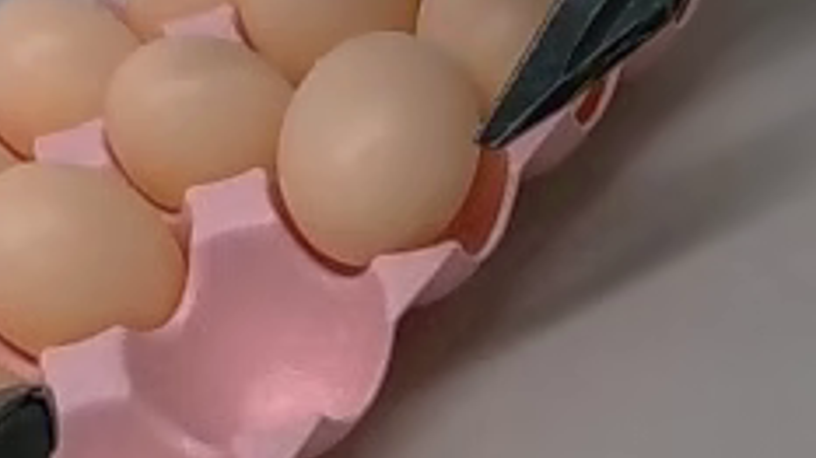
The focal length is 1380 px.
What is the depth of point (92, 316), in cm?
26.1
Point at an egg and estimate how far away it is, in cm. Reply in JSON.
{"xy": [379, 141], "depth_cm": 25.7}
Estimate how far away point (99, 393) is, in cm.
24.8
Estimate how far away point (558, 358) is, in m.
0.273
